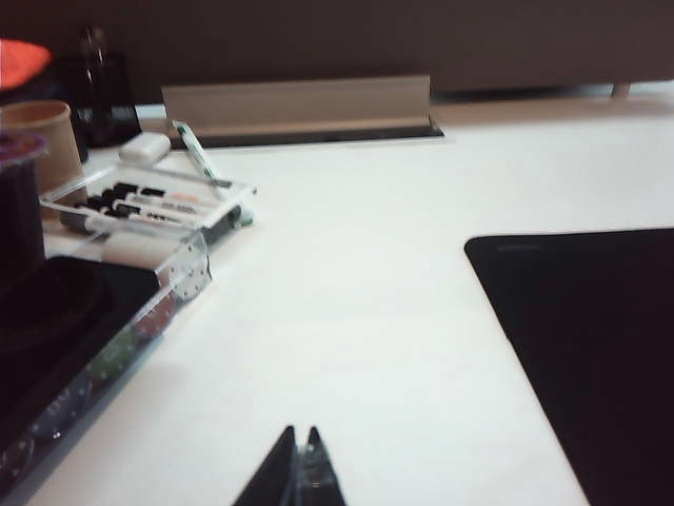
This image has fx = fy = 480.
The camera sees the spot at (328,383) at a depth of 0.284 m.
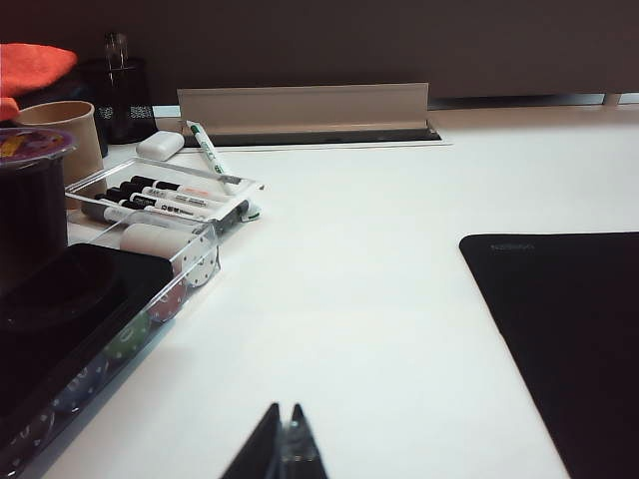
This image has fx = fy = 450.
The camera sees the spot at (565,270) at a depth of 0.362 m.
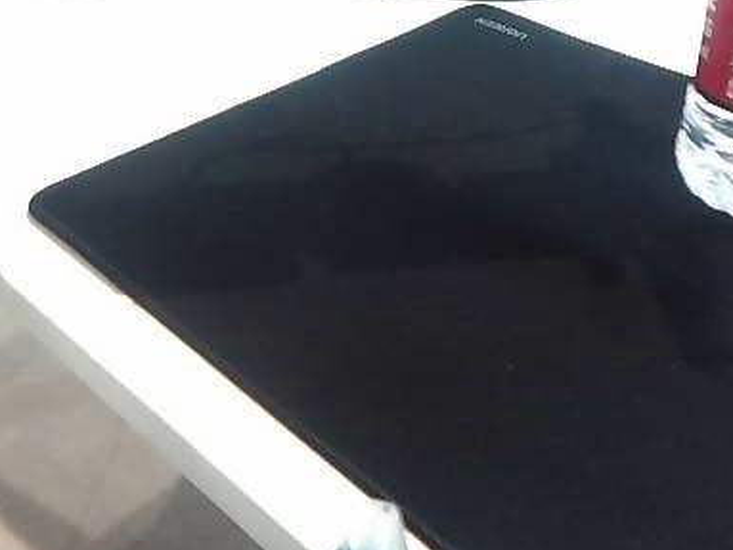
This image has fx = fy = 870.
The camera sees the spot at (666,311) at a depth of 0.296 m.
